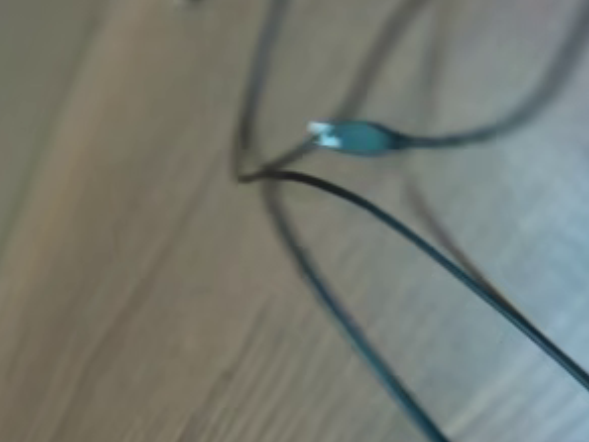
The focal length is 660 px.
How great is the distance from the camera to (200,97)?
421mm

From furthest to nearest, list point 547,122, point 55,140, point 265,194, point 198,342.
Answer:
point 55,140 > point 198,342 > point 265,194 > point 547,122

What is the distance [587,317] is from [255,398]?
0.616ft

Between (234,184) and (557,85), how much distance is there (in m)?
0.19

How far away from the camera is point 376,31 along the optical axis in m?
0.35

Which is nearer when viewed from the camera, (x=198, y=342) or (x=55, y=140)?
(x=198, y=342)

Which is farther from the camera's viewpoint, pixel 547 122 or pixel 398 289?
pixel 398 289

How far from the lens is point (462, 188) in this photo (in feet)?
1.04

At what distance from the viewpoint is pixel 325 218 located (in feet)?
1.18

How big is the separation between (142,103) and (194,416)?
8.51 inches

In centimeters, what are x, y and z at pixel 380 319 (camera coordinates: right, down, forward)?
(4.3, 5.1, 33.7)

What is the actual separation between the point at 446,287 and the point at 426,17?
132mm

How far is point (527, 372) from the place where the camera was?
295mm

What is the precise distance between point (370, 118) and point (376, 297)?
0.09m

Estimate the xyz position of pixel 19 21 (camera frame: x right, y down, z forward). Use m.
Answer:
(-0.194, -0.141, 0.450)

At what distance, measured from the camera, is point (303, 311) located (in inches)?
14.38

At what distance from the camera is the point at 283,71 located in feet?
1.26

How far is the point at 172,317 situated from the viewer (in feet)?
1.40

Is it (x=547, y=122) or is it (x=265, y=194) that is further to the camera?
(x=265, y=194)

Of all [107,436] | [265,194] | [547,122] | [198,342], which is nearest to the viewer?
[547,122]

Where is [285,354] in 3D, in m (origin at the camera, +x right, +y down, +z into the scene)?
(-0.006, 0.076, 0.371)

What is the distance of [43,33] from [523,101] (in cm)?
33.9

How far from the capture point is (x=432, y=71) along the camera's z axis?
32.9cm
